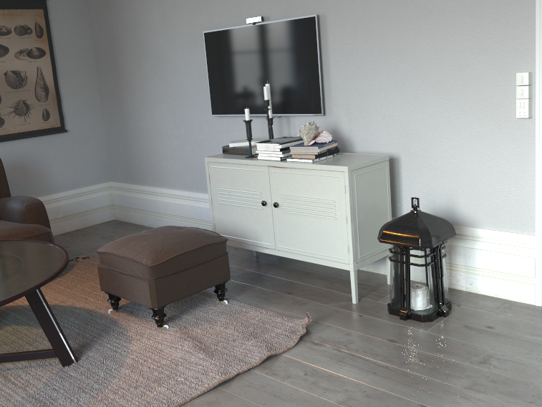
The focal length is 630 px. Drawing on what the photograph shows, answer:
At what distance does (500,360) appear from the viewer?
2717mm

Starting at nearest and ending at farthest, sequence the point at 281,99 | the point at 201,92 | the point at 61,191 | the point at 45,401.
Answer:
the point at 45,401, the point at 281,99, the point at 201,92, the point at 61,191

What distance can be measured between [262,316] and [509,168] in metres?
1.47

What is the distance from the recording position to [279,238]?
375 centimetres

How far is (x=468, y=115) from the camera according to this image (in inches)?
131

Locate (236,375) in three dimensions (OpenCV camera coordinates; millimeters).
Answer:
(-150, 747, 2776)

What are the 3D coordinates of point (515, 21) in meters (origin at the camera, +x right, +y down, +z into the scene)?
(1.17, -0.87, 3.05)

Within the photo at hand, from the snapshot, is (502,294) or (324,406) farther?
(502,294)

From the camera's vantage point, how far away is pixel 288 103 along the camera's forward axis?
412cm

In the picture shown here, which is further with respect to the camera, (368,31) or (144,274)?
(368,31)

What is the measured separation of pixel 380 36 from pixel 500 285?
4.94 ft

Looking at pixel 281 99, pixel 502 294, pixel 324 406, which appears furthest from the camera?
pixel 281 99

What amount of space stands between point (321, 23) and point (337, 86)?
39 cm

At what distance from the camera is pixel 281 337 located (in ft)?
10.1

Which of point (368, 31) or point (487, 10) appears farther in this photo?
point (368, 31)

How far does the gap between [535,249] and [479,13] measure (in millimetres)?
1208

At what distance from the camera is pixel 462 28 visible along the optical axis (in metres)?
3.24

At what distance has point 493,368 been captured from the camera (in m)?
2.66

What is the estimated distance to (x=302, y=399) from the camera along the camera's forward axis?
2536 mm

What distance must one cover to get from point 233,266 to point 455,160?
1636 millimetres

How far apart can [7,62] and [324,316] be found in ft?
11.3

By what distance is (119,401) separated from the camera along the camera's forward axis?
261 cm

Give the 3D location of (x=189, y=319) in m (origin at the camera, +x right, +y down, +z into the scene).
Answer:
(-0.44, 0.62, 3.39)
